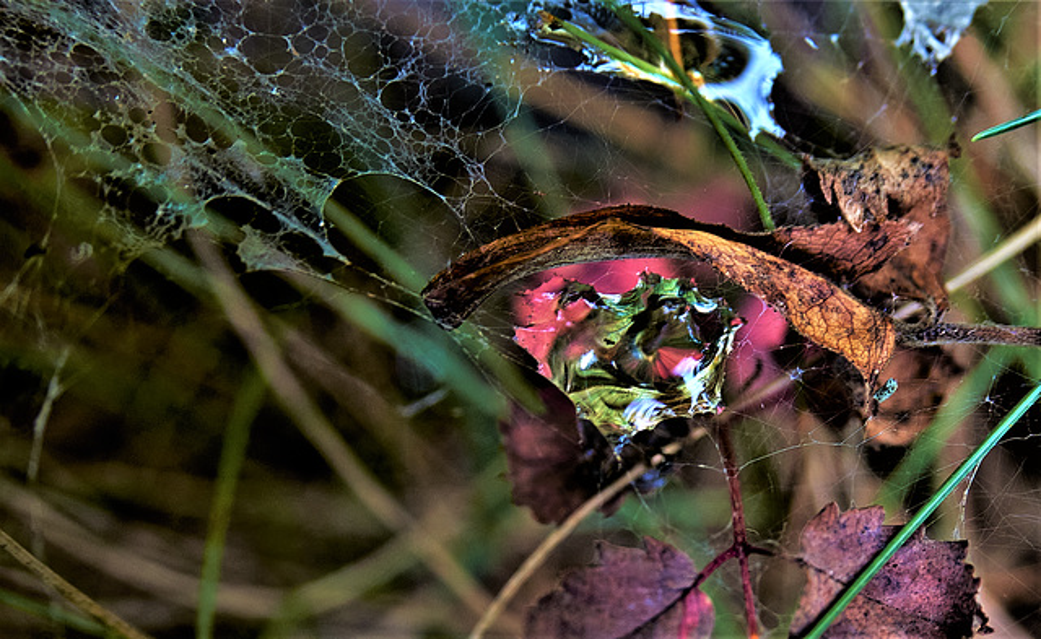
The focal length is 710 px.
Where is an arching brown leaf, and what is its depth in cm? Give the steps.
Pixel: (670, 241)
Edge pixels: (439, 273), (892, 322)
Span in the image = √((892 − 439)² + (322 − 273)²) = 456 px
Real span ≈ 4.0 cm
Depth = focal length × real span ÷ span in the image = 710 × 4.0 ÷ 456 = 6.2 cm
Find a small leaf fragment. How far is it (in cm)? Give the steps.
Pixel: (553, 457)
Edge pixels: (535, 382), (570, 512)
Span in the image = √((570 − 535)² + (512 − 382)²) = 135 px
Real span ≈ 1.5 cm
Depth = focal length × real span ÷ span in the image = 710 × 1.5 ÷ 135 = 7.9 cm
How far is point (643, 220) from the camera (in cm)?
6.2
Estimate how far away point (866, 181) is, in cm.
6.4
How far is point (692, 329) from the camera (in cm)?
6.3
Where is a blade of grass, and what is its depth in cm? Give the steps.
Pixel: (326, 430)
Edge pixels: (189, 238), (475, 612)
Span in the image = √((475 − 189)² + (612 − 238)²) = 471 px
Real span ≈ 5.4 cm
Depth = focal length × real span ÷ span in the image = 710 × 5.4 ÷ 471 = 8.1 cm
